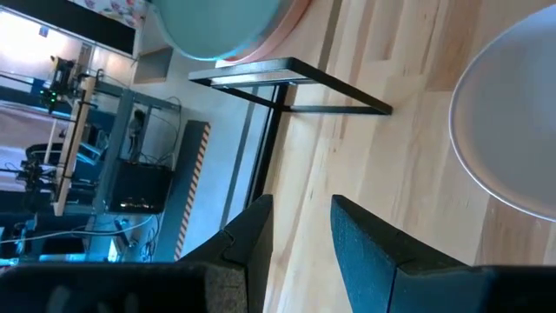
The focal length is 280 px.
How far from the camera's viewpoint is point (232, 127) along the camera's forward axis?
223.1 cm

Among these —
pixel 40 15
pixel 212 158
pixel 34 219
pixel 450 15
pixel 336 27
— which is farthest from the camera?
pixel 40 15

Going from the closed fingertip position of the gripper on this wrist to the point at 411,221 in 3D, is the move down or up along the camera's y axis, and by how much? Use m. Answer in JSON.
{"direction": "down", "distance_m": 0.050}

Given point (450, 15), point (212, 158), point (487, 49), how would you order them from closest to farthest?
point (487, 49) < point (450, 15) < point (212, 158)

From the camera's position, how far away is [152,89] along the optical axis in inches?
150.69

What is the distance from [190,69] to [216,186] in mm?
1502

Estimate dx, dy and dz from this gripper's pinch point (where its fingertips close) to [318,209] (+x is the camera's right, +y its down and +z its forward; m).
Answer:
(0.045, 0.053, 0.295)

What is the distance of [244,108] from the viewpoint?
215.5cm

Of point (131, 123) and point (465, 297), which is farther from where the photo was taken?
point (131, 123)

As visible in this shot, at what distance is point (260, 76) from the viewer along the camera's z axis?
306 mm

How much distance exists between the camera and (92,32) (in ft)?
14.60

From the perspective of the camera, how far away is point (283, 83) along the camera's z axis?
0.954 ft

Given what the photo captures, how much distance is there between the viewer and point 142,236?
3151mm

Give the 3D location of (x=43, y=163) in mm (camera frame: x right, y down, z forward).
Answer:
(-2366, 42, 2789)

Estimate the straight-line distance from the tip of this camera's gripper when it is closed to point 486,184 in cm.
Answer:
23.4

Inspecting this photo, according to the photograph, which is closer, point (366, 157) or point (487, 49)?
point (487, 49)

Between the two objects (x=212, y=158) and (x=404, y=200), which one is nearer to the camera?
(x=404, y=200)

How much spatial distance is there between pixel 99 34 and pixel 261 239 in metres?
5.70

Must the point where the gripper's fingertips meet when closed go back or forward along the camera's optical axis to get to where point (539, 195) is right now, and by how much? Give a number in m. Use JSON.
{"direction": "forward", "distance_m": 0.124}

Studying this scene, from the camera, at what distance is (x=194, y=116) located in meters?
2.76

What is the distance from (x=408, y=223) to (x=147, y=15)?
5.69m

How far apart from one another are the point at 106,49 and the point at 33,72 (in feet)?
3.58

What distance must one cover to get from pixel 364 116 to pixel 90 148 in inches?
157.57

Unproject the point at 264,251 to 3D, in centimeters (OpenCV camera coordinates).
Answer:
(-0.4, 2.6, 7.9)

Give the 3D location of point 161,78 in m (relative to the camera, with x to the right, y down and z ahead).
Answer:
(-1.558, -1.051, 3.676)

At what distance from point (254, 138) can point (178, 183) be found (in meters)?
1.17

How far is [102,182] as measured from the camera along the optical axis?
2.68 m
